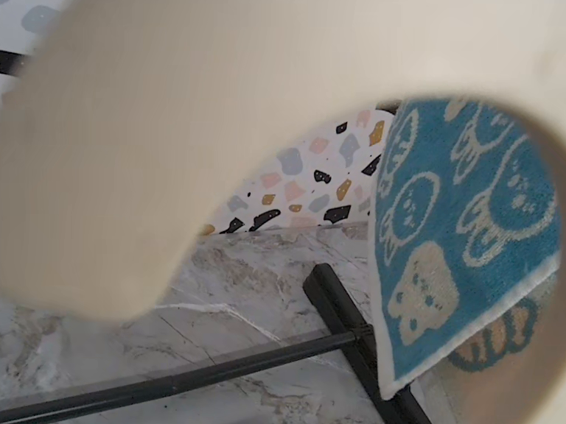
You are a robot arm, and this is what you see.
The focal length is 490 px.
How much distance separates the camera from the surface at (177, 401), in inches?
19.5in.
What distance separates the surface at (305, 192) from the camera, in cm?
74.4cm.
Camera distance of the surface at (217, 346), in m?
0.568m.
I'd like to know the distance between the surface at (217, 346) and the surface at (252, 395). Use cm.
7.1cm.
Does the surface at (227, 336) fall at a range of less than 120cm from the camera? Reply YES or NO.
YES.
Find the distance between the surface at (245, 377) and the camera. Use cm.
54.8cm.
